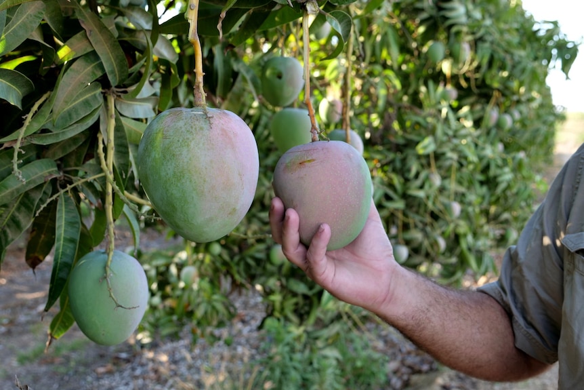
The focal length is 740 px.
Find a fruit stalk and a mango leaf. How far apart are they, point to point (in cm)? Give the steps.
Fruit stalk: pixel (110, 194), depth ≈ 72.6 cm
Mango leaf: pixel (64, 245), depth ≈ 77.5 cm
Offset across the image ≈ 8.1 cm
Depth offset = 77.5 - 72.6 = 4.9 cm
Total distance = sqrt(offset across the image^2 + depth offset^2) = sqrt(8.1^2 + 4.9^2) = 9.5 cm
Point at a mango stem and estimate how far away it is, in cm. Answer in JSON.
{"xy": [307, 76], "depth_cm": 63.5}
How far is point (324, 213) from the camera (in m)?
0.697
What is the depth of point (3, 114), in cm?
73.9
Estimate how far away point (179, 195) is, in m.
0.603
